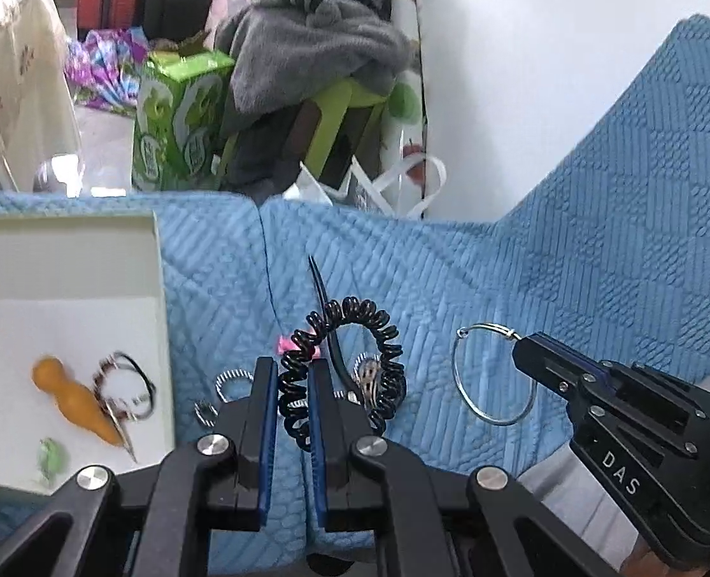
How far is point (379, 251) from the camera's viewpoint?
0.46 metres

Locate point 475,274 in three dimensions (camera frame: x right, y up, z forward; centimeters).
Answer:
(16.9, 1.8, 52.9)

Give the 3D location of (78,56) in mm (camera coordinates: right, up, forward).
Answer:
(-870, 757, 873)

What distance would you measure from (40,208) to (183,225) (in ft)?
0.53

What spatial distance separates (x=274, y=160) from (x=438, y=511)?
108.3 cm

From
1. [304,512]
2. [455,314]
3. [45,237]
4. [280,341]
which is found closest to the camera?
[45,237]

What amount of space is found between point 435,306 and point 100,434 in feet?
1.20

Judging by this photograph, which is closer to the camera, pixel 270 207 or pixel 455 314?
pixel 270 207

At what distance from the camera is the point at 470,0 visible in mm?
679

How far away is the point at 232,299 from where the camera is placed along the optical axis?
341mm

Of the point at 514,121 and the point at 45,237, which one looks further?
the point at 514,121

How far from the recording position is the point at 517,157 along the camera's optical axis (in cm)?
64.7

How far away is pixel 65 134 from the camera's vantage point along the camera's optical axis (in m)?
0.63

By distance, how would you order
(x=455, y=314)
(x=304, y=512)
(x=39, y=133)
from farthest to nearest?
(x=39, y=133), (x=455, y=314), (x=304, y=512)

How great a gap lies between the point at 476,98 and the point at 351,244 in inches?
20.07

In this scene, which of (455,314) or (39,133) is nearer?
(455,314)

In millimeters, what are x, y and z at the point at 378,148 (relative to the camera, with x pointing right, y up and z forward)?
(63, 329, 894)

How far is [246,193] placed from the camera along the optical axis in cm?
97.3

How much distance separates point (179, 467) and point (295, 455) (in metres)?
0.24

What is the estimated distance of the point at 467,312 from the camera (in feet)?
1.56

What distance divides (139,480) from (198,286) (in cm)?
28.8

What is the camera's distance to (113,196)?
0.35 m

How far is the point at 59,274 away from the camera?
0.24 meters
